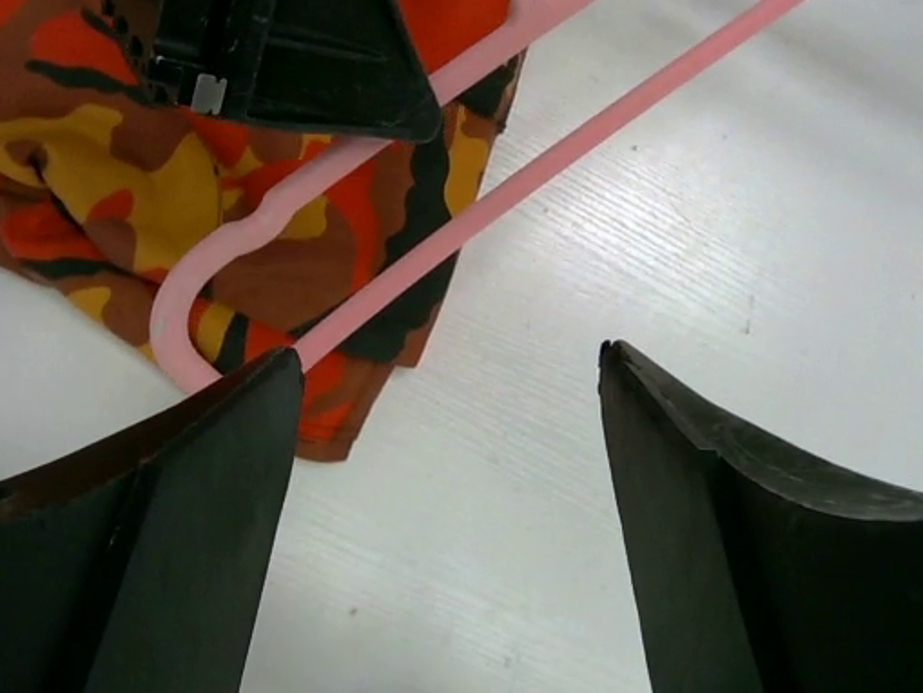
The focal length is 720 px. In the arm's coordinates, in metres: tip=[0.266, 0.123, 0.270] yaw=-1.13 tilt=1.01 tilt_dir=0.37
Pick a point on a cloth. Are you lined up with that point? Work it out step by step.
Cloth: at (29, 144)
Going straight down, the gripper lands at: (420, 359)
Offset right in the image ≈ -0.183 m
Offset up in the image ≈ 0.101 m
Image right, in the arm's axes = (cos(yaw), sin(yaw)) = (cos(-1.13), sin(-1.13)) = (0.427, -0.904)
Image up, in the arm's axes = (-sin(yaw), cos(yaw)) = (0.904, 0.427)
Move = offset right · image right + offset up · image up = -0.183 · (0.427, -0.904) + 0.101 · (0.904, 0.427) = (0.013, 0.209) m
Goal = tip + move = (0.266, 0.123) + (0.013, 0.209) = (0.279, 0.332) m
Distance to move = √(0.013² + 0.209²) = 0.209 m
Lined up (within 0.02 m)? 0.209 ≥ 0.02, so no
